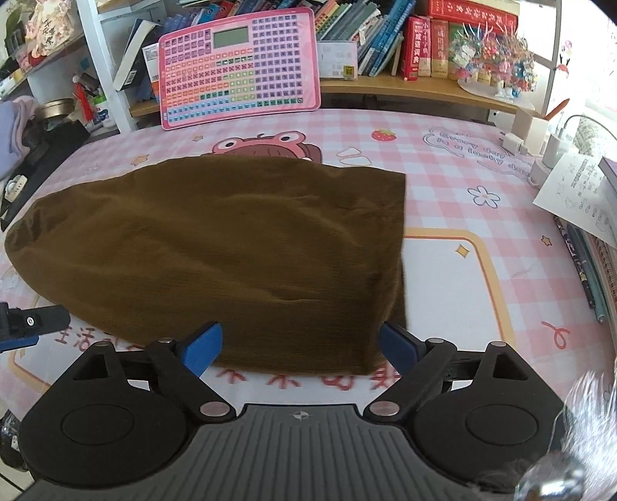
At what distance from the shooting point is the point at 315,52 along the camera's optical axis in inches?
16.34

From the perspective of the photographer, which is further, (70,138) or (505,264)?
(70,138)

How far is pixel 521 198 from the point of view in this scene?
277 millimetres

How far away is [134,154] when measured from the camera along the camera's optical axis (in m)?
0.446

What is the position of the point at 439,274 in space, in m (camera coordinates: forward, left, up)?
(0.222, -0.119, -0.016)

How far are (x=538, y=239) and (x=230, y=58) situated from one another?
55.6 cm

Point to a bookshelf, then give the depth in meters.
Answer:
(386, 39), 0.421 meters

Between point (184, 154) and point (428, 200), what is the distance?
35.8 centimetres

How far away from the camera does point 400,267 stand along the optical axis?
0.209 metres

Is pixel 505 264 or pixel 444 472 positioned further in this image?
pixel 505 264

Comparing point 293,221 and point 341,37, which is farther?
point 341,37

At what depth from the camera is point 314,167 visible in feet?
0.953

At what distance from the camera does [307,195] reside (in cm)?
28.4

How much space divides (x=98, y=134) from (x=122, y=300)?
2.247 feet

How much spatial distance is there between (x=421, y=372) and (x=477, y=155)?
39.8cm

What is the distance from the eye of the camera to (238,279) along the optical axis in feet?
0.743

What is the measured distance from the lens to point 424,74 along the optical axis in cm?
48.1

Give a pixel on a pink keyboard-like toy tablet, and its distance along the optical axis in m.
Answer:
(239,66), 0.434 m

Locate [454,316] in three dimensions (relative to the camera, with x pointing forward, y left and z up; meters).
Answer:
(0.196, -0.121, -0.046)
